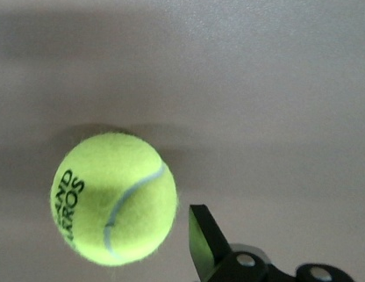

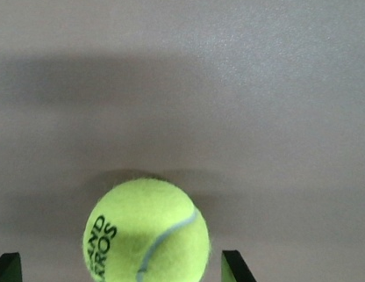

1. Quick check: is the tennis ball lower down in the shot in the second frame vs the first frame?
yes
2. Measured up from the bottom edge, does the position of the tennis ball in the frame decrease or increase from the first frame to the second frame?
decrease
